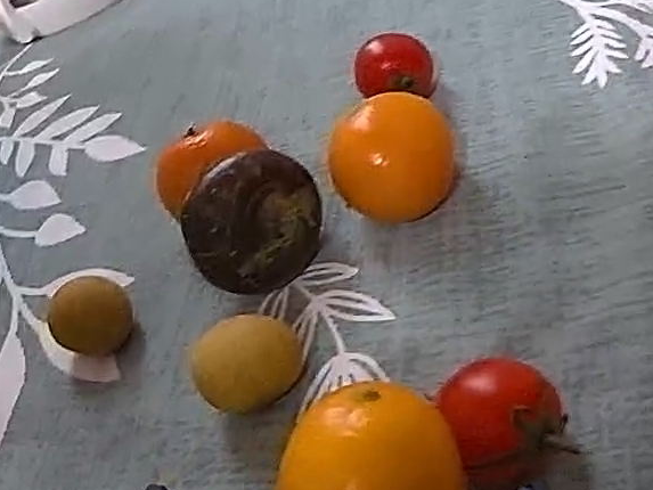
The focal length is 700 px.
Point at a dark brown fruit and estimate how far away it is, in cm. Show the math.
Pixel: (254, 205)
Endpoints: (190, 254), (318, 190)
Apparent size = √((318 - 190)² + (254 - 190)²) = 143 px
Actual size ≈ 4.1 cm
Distance = focal length · actual size / apparent size = 700 · 4.1 / 143 = 20.1 cm
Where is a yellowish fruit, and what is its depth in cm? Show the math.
Pixel: (249, 360)
Endpoints: (196, 387), (298, 336)
Apparent size = √((298 - 196)² + (387 - 336)²) = 114 px
Actual size ≈ 2.9 cm
Distance = focal length · actual size / apparent size = 700 · 2.9 / 114 = 17.8 cm
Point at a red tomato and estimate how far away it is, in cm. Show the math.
Pixel: (394, 62)
Endpoints: (354, 64), (433, 65)
Apparent size = √((433 - 354)² + (65 - 64)²) = 79 px
Actual size ≈ 2.8 cm
Distance = focal length · actual size / apparent size = 700 · 2.8 / 79 = 24.8 cm
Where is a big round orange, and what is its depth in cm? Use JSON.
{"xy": [368, 473], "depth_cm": 12.2}
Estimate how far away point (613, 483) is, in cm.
14.0
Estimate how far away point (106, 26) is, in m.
0.41
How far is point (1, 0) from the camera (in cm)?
43.1
